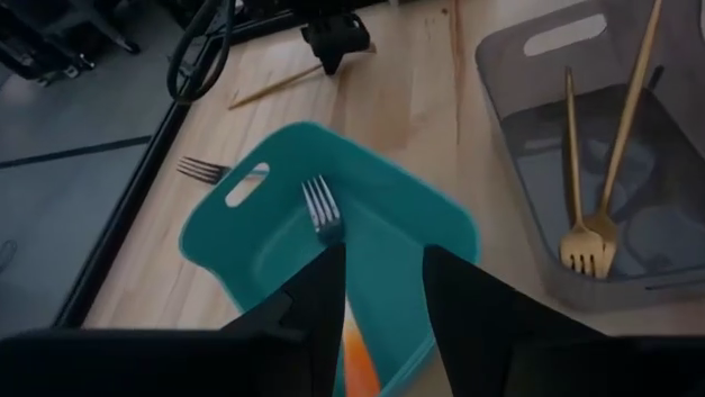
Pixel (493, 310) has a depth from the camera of 6.6 cm.
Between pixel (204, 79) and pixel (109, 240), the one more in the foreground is pixel (109, 240).
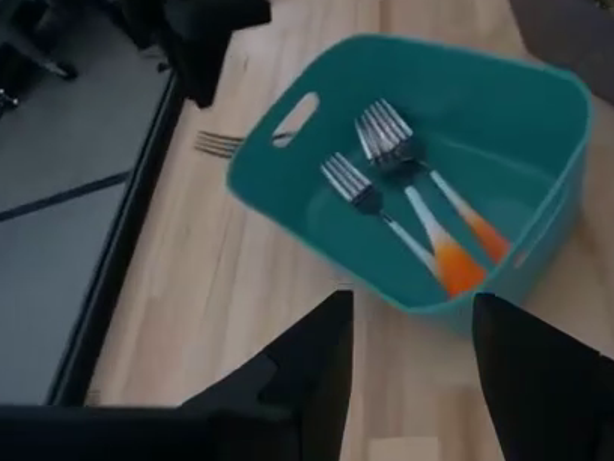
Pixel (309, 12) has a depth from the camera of 55.4 cm.
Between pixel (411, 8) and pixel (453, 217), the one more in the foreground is pixel (453, 217).
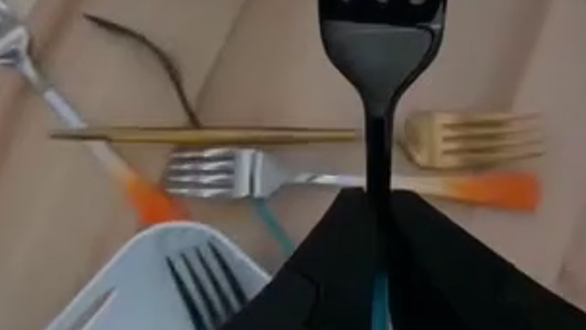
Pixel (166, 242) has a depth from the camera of 28.5 cm.
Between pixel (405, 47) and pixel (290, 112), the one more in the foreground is pixel (405, 47).
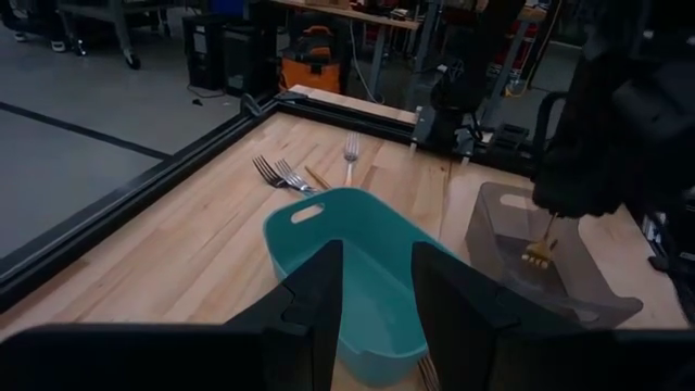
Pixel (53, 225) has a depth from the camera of 155.6 cm.
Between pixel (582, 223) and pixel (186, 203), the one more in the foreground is pixel (186, 203).
